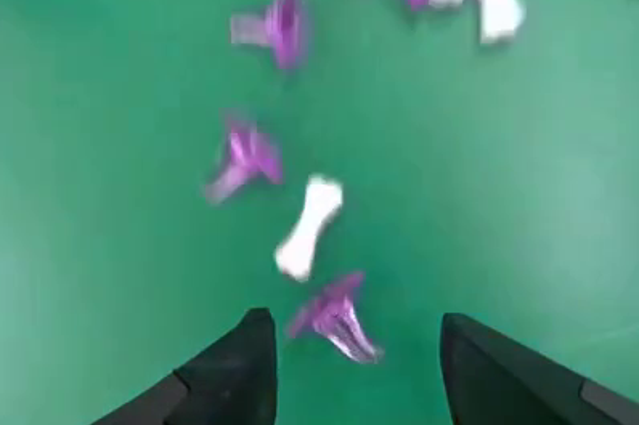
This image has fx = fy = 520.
> What's the planar correction from the current tool axis to the white stick (meters)?
left 0.011 m / up 0.012 m
> Along the approach direction, how far is the white stick past the fingertips (meters)?
0.033 m
